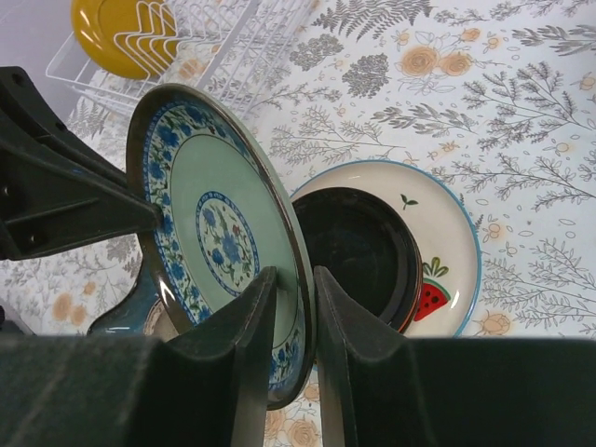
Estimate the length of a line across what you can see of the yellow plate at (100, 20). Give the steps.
True size ≈ 13.4 cm
Edges: (77, 39), (172, 39)
Size in pixels = 172 - 77 = 95 px
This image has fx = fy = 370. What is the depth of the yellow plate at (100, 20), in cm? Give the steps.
Distance from the camera = focal length * true size / size in pixels = 370 * 13.4 / 95 = 52.2 cm
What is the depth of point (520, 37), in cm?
36.9
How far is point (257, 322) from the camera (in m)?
0.09
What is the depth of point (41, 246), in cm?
21.0
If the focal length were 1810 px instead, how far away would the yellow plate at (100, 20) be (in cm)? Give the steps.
Distance from the camera = focal length * true size / size in pixels = 1810 * 13.4 / 95 = 255.3 cm
